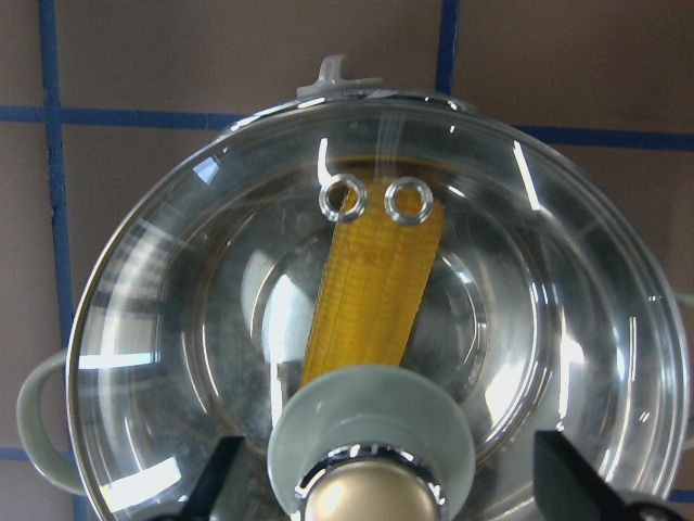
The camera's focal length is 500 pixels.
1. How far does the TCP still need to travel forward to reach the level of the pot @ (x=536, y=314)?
4.1 in in the pointing direction.
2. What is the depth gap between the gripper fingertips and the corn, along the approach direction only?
2.7 in more.
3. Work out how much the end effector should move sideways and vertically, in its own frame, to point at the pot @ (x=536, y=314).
It's 3.3 in to the right and 0.8 in up in the gripper's frame.
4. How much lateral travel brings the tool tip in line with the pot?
3.3 in to the right or so.
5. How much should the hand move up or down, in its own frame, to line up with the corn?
About 2.0 in up.
